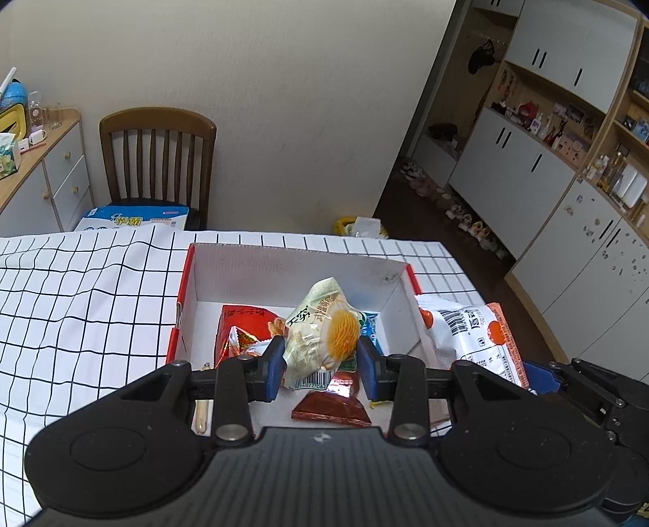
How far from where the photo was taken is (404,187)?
2.549m

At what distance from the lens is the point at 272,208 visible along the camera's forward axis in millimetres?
1285

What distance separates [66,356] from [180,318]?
199 mm

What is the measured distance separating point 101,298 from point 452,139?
2880mm

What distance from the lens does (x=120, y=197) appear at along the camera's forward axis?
97.0 centimetres

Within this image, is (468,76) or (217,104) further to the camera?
(468,76)

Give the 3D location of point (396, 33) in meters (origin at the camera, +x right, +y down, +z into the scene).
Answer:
(0.270, -0.845, 0.813)

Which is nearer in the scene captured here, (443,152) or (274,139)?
(274,139)

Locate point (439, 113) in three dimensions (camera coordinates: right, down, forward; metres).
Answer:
(1.173, -1.547, 2.538)

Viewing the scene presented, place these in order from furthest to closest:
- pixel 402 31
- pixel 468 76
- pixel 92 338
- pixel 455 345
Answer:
pixel 468 76
pixel 402 31
pixel 92 338
pixel 455 345

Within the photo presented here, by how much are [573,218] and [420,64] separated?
135.0 cm

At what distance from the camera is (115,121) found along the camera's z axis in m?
0.751

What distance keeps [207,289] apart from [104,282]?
6.40 inches

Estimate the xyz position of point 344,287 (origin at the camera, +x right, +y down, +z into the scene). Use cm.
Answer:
(3.2, 2.3, 40.8)

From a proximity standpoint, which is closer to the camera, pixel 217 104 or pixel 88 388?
pixel 88 388

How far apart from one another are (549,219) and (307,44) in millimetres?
1764

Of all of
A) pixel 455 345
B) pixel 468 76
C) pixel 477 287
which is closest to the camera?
pixel 455 345

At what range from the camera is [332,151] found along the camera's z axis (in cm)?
115.6

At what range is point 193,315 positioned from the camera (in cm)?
36.0

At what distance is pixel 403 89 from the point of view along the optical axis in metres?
1.002

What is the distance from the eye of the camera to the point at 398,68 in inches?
36.55

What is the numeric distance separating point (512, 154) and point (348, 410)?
2.245 metres

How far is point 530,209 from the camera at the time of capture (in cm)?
169.4
